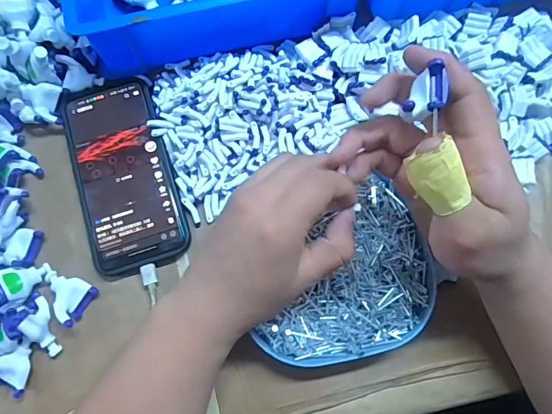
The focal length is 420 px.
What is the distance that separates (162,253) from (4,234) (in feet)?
0.413

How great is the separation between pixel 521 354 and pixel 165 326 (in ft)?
0.782

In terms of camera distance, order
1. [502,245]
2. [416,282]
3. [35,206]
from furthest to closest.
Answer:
[35,206]
[416,282]
[502,245]

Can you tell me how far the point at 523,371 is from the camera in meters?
0.301

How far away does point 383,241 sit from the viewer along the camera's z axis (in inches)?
12.21

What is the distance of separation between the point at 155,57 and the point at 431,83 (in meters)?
0.248

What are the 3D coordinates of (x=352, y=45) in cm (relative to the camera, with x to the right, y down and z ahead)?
(6.4, -13.6, 35.0)

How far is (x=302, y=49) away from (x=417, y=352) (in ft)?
0.851

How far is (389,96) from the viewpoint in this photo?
0.760 feet

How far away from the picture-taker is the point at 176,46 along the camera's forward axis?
36.4 cm

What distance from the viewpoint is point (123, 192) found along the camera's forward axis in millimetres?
336

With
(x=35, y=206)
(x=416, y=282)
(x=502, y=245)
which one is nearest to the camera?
(x=502, y=245)

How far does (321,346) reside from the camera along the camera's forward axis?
0.990ft

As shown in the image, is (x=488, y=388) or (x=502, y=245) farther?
(x=488, y=388)

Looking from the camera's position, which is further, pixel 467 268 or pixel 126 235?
pixel 126 235

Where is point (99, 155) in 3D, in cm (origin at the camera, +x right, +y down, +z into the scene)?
(-14.9, -4.3, 34.2)

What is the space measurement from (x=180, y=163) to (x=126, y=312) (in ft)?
0.406

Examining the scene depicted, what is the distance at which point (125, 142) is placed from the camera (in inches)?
13.61

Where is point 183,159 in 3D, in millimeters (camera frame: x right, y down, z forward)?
(-76, -39, 337)

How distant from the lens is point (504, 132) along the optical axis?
34.5 centimetres

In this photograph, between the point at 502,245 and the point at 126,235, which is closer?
the point at 502,245

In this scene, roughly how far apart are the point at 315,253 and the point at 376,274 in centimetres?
7.2

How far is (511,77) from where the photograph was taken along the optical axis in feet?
1.148
